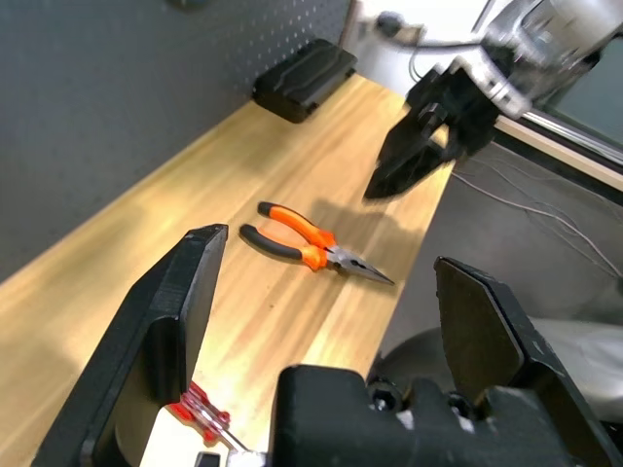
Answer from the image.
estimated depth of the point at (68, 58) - 263 mm.
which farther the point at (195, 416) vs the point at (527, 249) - The point at (527, 249).
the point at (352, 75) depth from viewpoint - 655 mm.
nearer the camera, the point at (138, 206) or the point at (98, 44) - The point at (98, 44).
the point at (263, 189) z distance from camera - 449 mm.
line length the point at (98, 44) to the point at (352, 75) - 460 mm.
